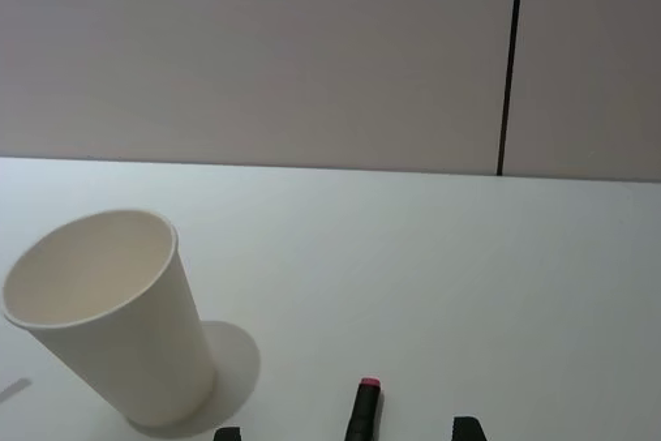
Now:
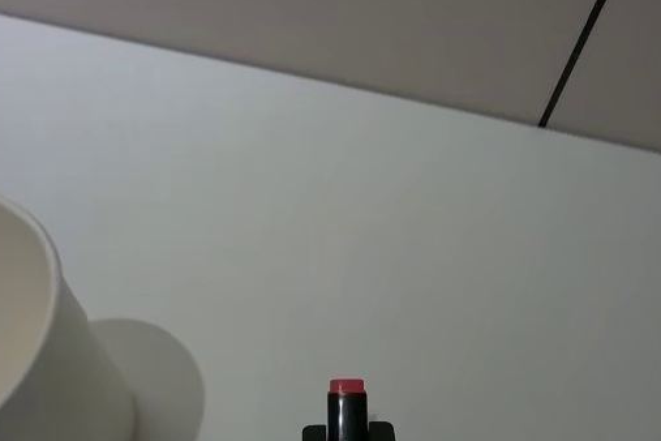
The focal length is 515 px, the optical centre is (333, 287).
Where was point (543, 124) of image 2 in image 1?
[499, 173]
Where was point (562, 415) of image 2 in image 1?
[521, 354]
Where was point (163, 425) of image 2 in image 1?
[231, 385]
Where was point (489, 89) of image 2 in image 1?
[452, 155]
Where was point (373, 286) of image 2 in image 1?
[376, 288]
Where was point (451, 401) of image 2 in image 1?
[436, 352]
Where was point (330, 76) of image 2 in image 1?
[340, 165]
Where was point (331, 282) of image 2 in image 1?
[346, 289]
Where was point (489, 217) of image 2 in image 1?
[460, 236]
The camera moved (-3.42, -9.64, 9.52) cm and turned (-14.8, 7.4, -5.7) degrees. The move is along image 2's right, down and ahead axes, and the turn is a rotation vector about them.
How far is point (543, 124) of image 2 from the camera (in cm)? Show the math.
Match in image 1: (499, 173)
Lens distortion: small
Without the rotation = (499, 173) rotated by (14.8, -7.4, 5.7) degrees = (457, 44)
Shift in x = 457 - 543 = -86 px
Pixels from centre = 457 - 333 = 124 px
Depth = (focal length * move right - pixels from centre * move ahead) / shift = (515 * (-3.42) - 124 * 9.52) / (-86) = (-1761.3 - 1180.48) / (-86) = -2941.78 / (-86) = 34.2 cm
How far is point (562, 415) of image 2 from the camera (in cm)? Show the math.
Match in image 1: (521, 354)
Lens distortion: small
Without the rotation = (521, 354) rotated by (14.8, -7.4, 5.7) degrees = (447, 235)
Shift in y = 235 - 415 = -180 px
Pixels from centre = 235 - 287 = -52 px
Depth = (focal length * move down - pixels from centre * move ahead) / shift = (515 * (-9.64) - (-52) * 9.52) / (-180) = (-4964.6 - (-495.04)) / (-180) = -4469.56 / (-180) = 24.8 cm
